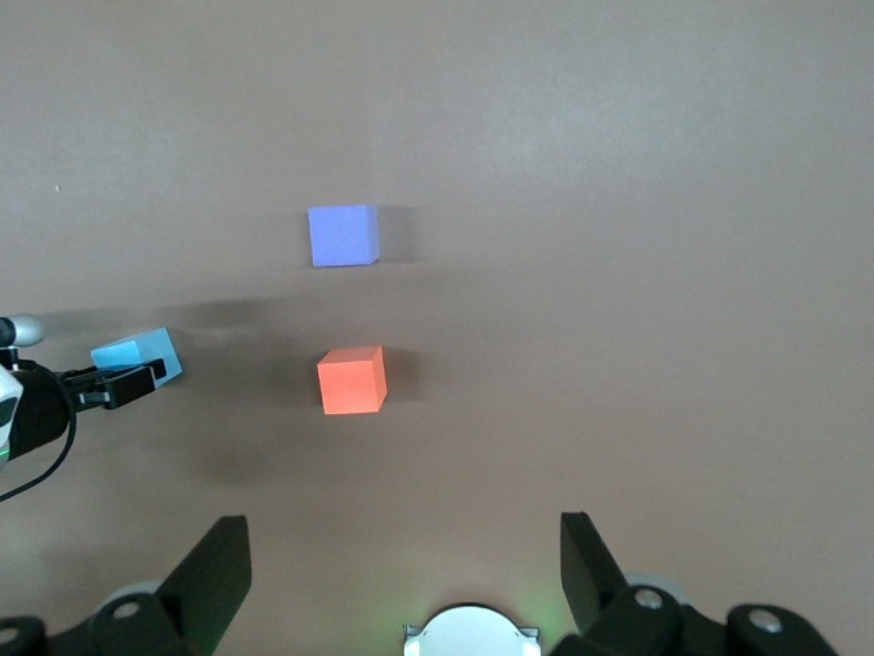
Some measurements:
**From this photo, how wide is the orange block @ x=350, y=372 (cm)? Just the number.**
7.1

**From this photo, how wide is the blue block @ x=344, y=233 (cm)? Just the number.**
6.7

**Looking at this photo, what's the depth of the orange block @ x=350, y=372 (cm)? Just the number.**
58.3

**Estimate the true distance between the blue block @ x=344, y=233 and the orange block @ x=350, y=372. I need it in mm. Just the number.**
152

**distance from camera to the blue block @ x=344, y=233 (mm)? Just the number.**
540

